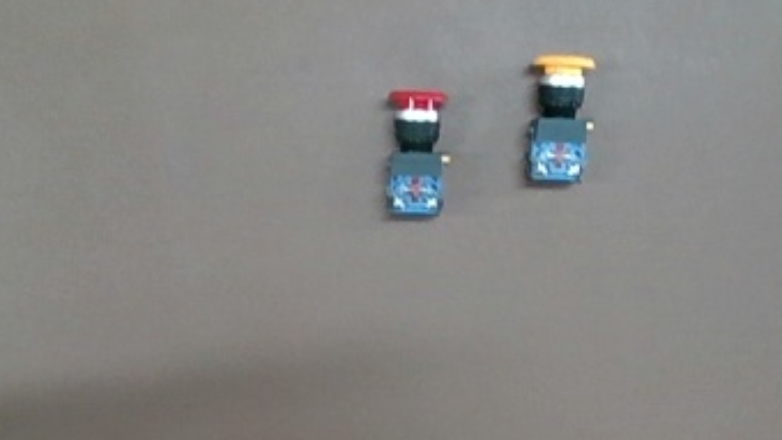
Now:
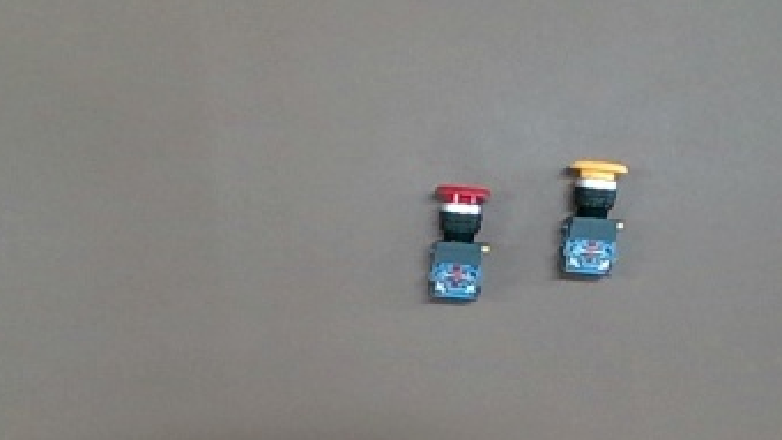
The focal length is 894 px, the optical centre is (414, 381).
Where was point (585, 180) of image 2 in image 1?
[550, 78]
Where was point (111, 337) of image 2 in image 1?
[50, 276]
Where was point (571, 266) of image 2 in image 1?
[539, 172]
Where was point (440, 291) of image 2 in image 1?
[399, 207]
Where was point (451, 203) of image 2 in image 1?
[407, 110]
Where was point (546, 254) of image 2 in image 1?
[511, 161]
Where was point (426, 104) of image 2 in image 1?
[373, 1]
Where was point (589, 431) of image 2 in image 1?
[566, 349]
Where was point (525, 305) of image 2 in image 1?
[492, 217]
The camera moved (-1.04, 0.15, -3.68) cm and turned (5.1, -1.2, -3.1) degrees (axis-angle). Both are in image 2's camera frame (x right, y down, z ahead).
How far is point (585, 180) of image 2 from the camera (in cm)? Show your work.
In image 1: (550, 78)
Lens distortion: small
With the camera's turn undone = (550, 78) rotated by (-5.1, 1.2, 3.1) degrees = (579, 171)
Parallax in y = 171 - 180 = -9 px, too small to triangulate
Estimated depth ≈ 60.4 cm
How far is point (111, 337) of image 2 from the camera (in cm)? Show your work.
In image 1: (50, 276)
Lens distortion: small
With the camera's turn undone = (50, 276) rotated by (-5.1, 1.2, 3.1) degrees = (78, 338)
Parallax in x = 78 - 111 = -33 px
Pixels from centre = 78 - 414 = -336 px
Depth = (focal length · move right - pixels from centre · move ahead) / parallax = (894 · (-1.04) - (-336) · (-3.68)) / (-33) = (-929.76 - 1236.48) / (-33) = -2166.24 / (-33) = 65.6 cm
